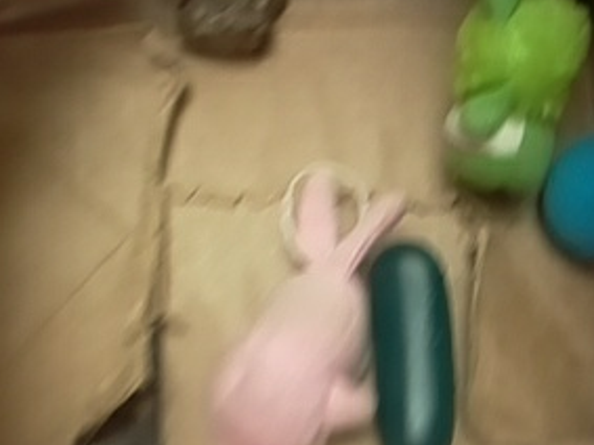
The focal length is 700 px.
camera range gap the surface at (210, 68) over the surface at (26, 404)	0.04 metres
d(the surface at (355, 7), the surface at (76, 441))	0.19 metres
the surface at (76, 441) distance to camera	0.22 metres
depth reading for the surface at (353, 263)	0.21 metres
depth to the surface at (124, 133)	0.25 metres
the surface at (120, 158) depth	0.25 metres
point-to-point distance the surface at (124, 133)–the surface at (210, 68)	0.04 metres
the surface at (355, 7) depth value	0.27 metres
